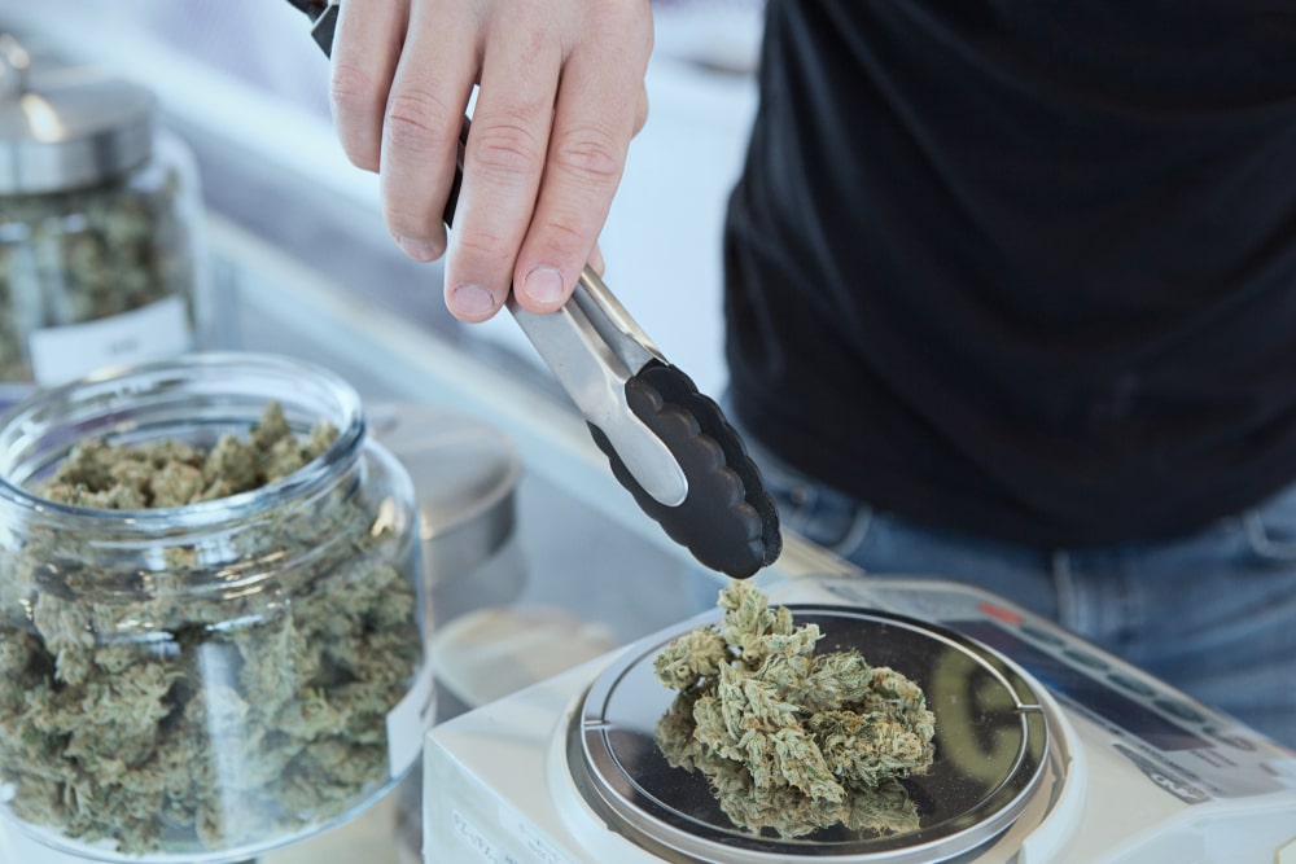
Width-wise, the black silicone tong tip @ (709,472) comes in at 1 in.
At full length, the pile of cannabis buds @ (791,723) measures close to 3 in.
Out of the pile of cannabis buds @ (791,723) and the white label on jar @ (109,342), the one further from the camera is the white label on jar.
